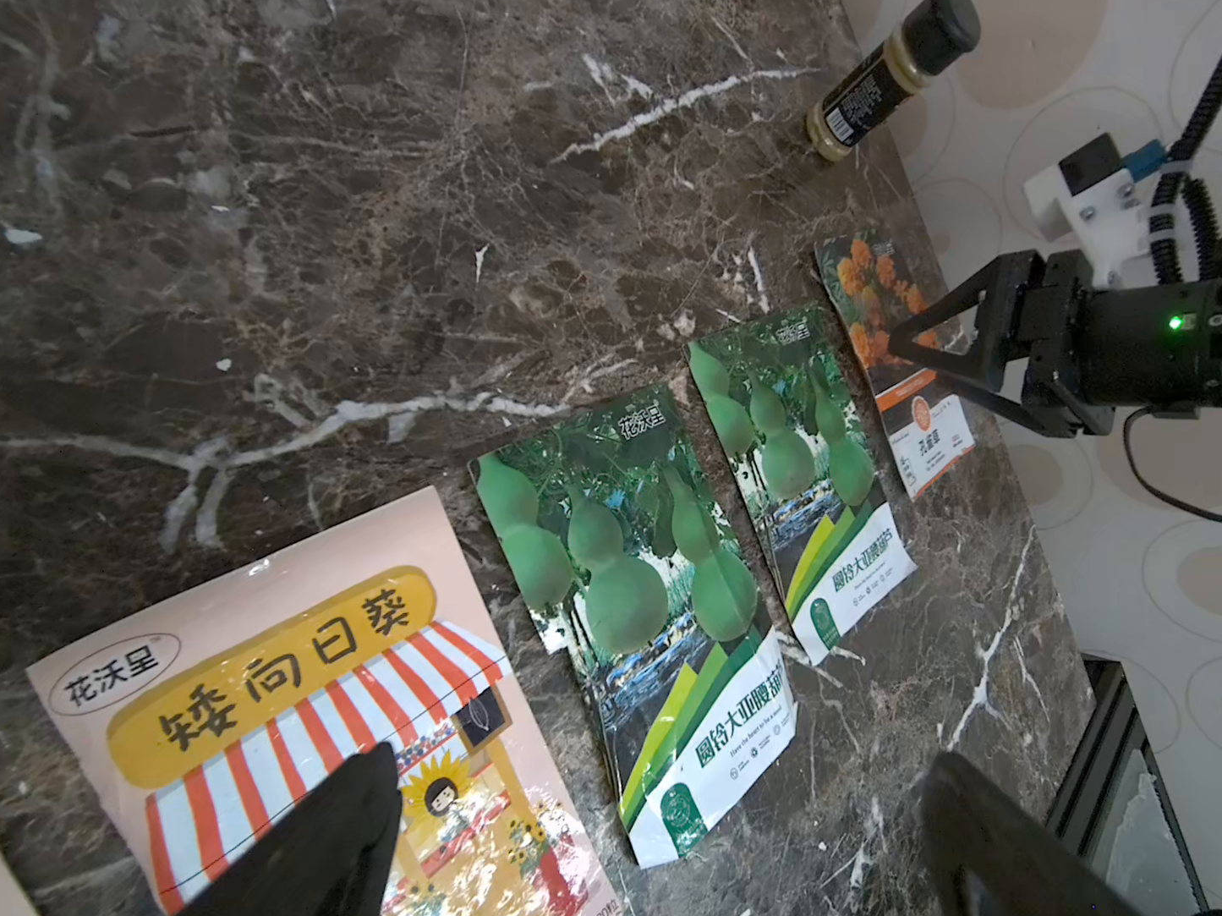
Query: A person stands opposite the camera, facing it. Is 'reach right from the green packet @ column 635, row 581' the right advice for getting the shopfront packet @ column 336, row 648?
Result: yes
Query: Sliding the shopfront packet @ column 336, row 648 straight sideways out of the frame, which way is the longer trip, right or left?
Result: right
